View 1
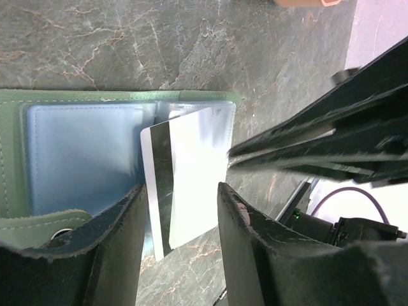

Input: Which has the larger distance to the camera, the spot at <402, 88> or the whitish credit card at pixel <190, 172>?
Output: The whitish credit card at pixel <190, 172>
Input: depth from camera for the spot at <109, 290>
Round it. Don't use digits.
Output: Three inches
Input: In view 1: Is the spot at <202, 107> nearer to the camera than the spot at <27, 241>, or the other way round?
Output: The spot at <27, 241>
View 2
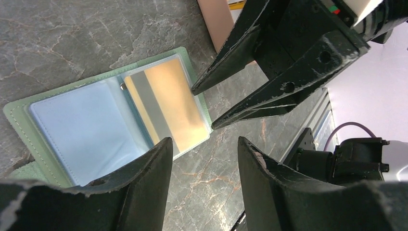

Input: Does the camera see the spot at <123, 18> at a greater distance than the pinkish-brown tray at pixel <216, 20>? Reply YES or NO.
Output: NO
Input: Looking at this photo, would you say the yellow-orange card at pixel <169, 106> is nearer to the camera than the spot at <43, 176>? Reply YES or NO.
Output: NO
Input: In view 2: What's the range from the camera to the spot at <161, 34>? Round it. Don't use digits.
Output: Nine inches
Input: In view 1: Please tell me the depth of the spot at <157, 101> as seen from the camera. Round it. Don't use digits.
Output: Six inches
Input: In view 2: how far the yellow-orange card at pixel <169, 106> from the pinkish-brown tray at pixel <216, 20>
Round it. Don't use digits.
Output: Five inches
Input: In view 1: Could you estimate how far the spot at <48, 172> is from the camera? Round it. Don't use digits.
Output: Four inches
